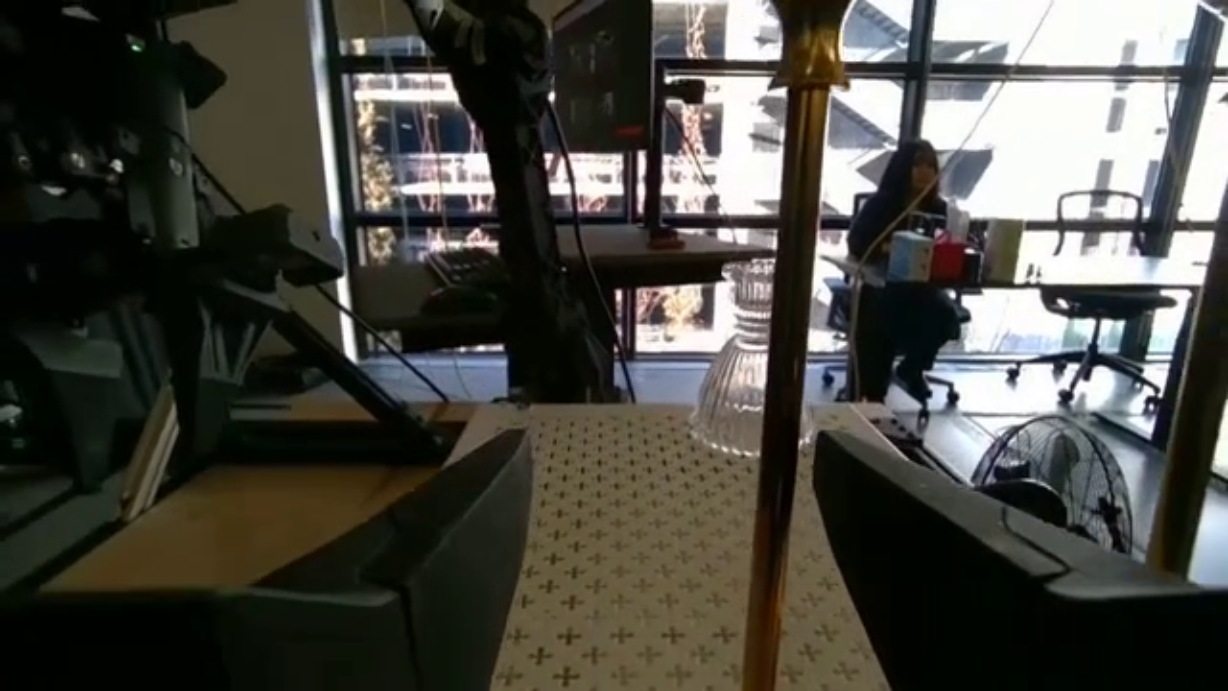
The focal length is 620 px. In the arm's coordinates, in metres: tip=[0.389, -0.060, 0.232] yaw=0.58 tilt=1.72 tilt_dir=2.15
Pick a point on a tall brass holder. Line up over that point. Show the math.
Tall brass holder: at (787, 346)
Where the gripper would land: below the picture
Offset right in the picture ≈ 0.013 m
Offset up in the picture ≈ -0.012 m (measured in the arm's xy plane; from this camera angle, the point appears above the landing spot)
Picture right, in the arm's axes = (cos(yaw), sin(yaw)) = (cos(0.58), sin(0.58)) = (0.836, 0.548)
Picture up, in the arm's axes = (-sin(yaw), cos(yaw)) = (-0.548, 0.836)
Move = offset right · picture right + offset up · picture up = 0.013 · (0.836, 0.548) + (-0.012) · (-0.548, 0.836) = (0.017, -0.003) m
Target = tip + move = (0.389, -0.060) + (0.017, -0.003) = (0.406, -0.063) m
Distance to move = √(0.017² + (-0.003)²) = 0.017 m
Lined up before the move (within 0.02 m)? 0.017 < 0.02, so yes
